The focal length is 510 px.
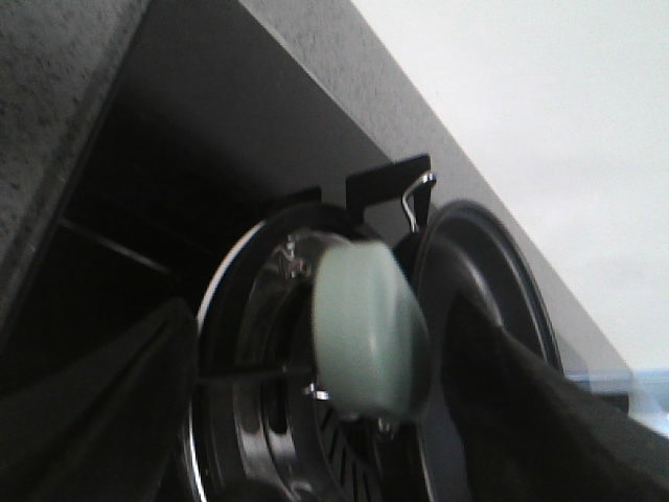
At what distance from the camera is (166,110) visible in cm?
21.3

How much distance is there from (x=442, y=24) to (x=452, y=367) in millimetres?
332

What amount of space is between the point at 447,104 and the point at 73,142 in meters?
0.349

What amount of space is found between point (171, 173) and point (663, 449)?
185mm

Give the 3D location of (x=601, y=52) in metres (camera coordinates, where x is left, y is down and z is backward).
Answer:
(-0.199, -0.131, -0.387)

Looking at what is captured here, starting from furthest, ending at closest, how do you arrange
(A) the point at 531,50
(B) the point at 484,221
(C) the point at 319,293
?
(A) the point at 531,50
(B) the point at 484,221
(C) the point at 319,293

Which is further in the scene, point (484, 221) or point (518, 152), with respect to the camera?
point (518, 152)

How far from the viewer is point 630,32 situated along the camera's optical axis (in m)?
0.368

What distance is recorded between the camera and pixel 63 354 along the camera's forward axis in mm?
159

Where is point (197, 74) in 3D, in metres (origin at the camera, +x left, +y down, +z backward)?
(0.062, -0.069, -0.231)

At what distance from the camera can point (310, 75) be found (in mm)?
306

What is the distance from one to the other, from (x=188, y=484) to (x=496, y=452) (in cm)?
12.8

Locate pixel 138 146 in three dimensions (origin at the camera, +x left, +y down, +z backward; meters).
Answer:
(0.075, -0.031, -0.198)

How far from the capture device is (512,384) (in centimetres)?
8.8

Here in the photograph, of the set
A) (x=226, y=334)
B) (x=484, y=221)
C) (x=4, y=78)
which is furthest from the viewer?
(x=484, y=221)

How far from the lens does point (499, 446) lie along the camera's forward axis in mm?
91

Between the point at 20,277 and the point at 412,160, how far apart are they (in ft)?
0.585

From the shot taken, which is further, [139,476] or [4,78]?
[4,78]

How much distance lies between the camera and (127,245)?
185 mm

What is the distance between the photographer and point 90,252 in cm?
17.3

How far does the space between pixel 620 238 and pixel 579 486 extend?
2.108 ft

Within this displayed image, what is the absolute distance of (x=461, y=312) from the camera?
0.367 feet

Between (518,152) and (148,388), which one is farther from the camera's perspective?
(518,152)
